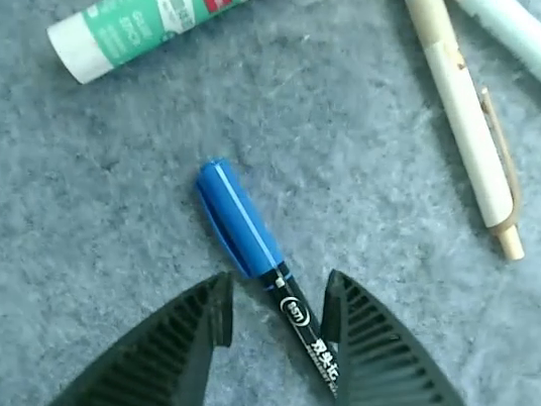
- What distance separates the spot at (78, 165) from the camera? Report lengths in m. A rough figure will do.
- Estimated at 0.15 m.
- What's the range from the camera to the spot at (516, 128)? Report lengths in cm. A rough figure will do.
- The camera is 16 cm from the spot at (516, 128).
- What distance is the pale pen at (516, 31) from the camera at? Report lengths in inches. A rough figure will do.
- Approximately 6 in.
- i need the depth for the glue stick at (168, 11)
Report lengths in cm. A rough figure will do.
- I'd say 14 cm.
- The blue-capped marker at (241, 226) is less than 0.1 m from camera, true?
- no
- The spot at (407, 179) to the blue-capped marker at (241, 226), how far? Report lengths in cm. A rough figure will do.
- It's about 6 cm.
